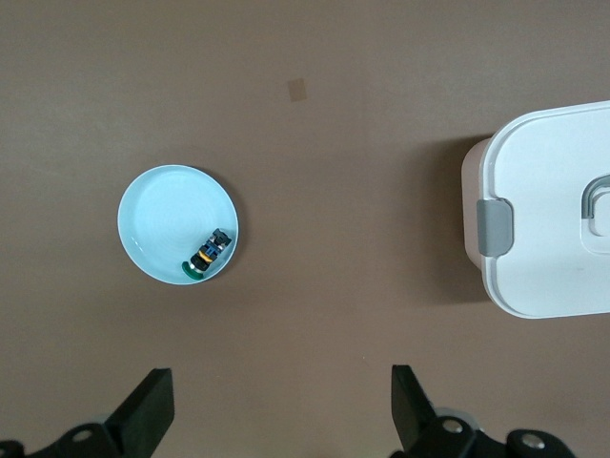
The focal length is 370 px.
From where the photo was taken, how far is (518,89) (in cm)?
51.8

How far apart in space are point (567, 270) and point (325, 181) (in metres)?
0.32

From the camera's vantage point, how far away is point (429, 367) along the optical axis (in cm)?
60.8

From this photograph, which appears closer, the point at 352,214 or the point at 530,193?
the point at 530,193

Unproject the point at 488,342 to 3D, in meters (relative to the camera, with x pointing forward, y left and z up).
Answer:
(0.595, -0.293, -0.177)

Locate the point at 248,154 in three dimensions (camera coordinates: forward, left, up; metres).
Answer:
(0.548, 0.089, 0.117)

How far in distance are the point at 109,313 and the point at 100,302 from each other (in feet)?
0.07

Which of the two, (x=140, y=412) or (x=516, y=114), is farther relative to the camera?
(x=516, y=114)

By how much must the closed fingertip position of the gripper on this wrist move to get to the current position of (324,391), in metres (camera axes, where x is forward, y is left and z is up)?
(0.459, -0.038, -0.206)

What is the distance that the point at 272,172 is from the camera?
21.76 inches

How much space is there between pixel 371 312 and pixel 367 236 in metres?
0.12

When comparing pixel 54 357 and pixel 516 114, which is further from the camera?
pixel 54 357

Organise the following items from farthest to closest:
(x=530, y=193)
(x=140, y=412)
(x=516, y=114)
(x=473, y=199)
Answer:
(x=516, y=114)
(x=473, y=199)
(x=530, y=193)
(x=140, y=412)

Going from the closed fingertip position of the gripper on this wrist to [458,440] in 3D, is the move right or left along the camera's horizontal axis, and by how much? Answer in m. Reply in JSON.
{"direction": "right", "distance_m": 0.050}

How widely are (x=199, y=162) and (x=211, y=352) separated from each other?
311 millimetres

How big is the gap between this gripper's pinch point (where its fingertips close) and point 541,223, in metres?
0.37

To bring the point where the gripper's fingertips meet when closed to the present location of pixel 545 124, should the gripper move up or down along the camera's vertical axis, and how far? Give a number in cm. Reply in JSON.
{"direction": "up", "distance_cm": 17.7}

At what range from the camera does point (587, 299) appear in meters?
0.42

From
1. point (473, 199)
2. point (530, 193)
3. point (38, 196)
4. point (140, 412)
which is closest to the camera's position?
point (140, 412)

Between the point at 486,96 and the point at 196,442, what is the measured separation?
736mm

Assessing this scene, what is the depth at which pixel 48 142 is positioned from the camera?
0.56m

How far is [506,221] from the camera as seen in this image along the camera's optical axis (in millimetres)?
408

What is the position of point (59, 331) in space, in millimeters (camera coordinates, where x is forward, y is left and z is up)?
(618, 419, -166)

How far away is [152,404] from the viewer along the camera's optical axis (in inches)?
5.12

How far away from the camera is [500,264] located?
418 mm

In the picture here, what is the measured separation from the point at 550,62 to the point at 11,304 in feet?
2.99

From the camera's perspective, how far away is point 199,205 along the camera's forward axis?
1.850 ft
